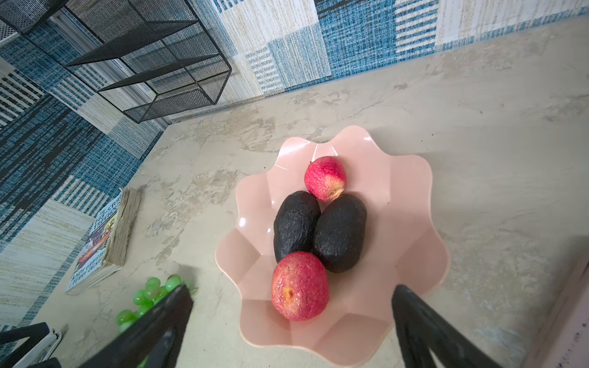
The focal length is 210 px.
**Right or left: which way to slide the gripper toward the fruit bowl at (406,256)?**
right

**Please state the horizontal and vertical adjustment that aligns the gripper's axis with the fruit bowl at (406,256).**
11 centimetres right; 6 centimetres down

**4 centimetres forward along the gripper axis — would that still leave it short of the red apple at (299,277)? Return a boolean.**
true

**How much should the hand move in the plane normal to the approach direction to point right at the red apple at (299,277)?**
1 centimetre right; 7 centimetres down

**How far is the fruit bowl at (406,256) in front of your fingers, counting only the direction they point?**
9 centimetres

